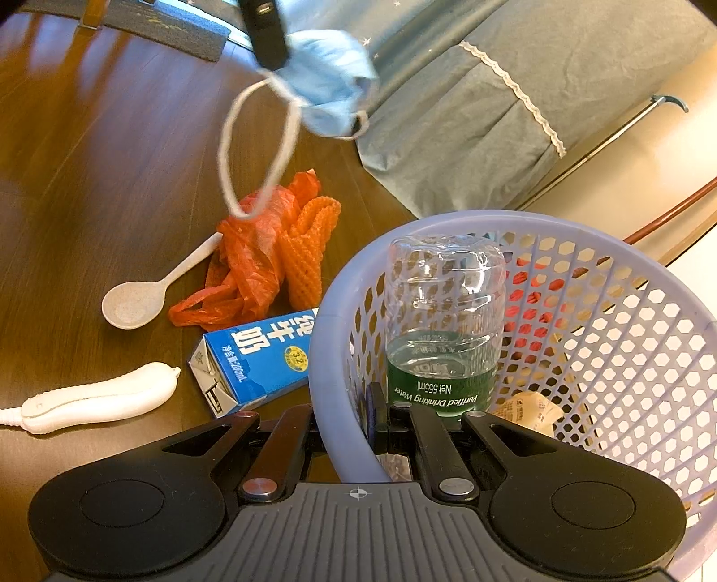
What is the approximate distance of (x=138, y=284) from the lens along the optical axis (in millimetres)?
182

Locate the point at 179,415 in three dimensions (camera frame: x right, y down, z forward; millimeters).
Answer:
(-108, 69, 168)

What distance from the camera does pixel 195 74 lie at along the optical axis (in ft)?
1.329

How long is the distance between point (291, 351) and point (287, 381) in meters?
0.023

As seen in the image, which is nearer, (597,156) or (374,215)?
(374,215)

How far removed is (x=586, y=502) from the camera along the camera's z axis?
0.126 feet

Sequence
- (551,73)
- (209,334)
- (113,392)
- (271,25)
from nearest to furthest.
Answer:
(271,25) < (113,392) < (209,334) < (551,73)

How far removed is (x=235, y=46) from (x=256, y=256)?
31.68 inches

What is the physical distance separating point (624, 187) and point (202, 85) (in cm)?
103.8

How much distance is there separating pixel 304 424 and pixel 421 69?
826 millimetres

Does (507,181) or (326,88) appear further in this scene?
(507,181)

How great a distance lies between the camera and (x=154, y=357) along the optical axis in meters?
0.174

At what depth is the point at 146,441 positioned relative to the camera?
0.471 ft

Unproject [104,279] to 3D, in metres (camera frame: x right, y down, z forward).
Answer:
(-0.168, -0.014, 0.169)

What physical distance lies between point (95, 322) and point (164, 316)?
5.1 cm

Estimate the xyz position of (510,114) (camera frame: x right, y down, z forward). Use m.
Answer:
(0.322, -0.397, 0.563)

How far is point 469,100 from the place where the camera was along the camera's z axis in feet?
1.869

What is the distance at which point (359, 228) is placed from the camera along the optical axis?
47.8cm

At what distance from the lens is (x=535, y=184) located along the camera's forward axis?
70.2cm

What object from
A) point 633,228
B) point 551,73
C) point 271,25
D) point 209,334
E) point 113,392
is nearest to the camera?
point 271,25

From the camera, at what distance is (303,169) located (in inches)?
18.22

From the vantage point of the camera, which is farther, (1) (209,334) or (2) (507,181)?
(2) (507,181)

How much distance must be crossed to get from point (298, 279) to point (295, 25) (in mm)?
811
